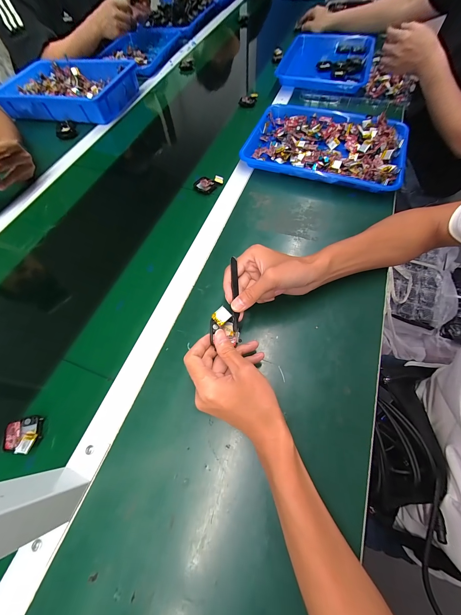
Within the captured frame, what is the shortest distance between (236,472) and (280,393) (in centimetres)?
10.5

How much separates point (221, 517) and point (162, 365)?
188mm

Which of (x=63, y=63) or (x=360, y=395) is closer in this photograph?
(x=360, y=395)

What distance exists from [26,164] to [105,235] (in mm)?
805

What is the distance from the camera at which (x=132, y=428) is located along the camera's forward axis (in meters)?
0.30

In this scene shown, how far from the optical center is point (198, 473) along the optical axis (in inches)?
10.82

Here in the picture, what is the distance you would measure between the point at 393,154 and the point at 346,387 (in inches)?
19.51

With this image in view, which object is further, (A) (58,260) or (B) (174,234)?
(A) (58,260)

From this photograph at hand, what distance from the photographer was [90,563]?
244mm

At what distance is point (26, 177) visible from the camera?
0.53 metres

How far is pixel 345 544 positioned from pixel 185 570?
0.533 ft

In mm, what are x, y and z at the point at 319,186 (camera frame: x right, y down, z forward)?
(188, -257, 491)

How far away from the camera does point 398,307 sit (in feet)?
2.16

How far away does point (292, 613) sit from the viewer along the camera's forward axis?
220mm

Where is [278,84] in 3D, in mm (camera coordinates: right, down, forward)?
(134, -624, 649)

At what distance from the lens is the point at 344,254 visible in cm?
32.8

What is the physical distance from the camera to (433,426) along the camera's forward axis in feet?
1.20

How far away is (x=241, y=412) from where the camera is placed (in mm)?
241

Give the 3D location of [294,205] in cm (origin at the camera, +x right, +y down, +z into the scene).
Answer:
(12.8, -20.5, 46.6)

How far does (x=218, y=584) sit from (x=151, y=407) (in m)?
0.19

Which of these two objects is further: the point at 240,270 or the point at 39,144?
the point at 39,144

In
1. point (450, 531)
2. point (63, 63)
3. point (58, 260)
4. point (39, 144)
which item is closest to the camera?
point (450, 531)

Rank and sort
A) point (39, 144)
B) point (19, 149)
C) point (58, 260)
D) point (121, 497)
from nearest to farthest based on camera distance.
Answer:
1. point (121, 497)
2. point (19, 149)
3. point (39, 144)
4. point (58, 260)
